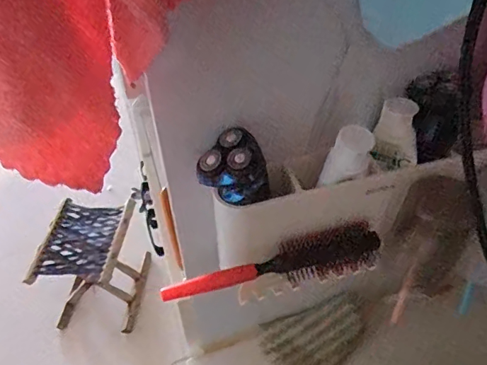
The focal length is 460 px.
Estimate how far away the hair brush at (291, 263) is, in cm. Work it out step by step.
Edges: (161, 298), (380, 240)
Actual size parallel to the image plane ≈ 21.2 cm
Size in the image = √((380 - 161)² + (298 - 240)²) = 227 px
Distance from the camera = focal length · actual size / size in the image = 460 · 21.2 / 227 = 43.0 cm
